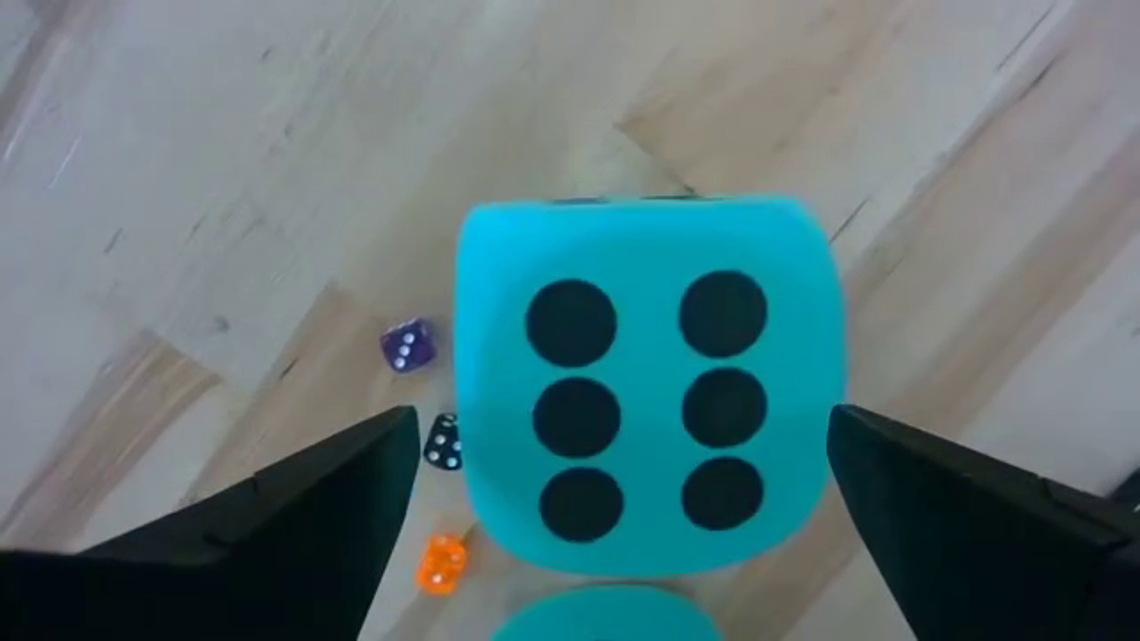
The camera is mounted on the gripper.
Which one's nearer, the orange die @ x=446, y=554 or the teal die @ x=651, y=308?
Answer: the teal die
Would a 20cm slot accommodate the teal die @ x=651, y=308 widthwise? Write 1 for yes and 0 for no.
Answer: 1
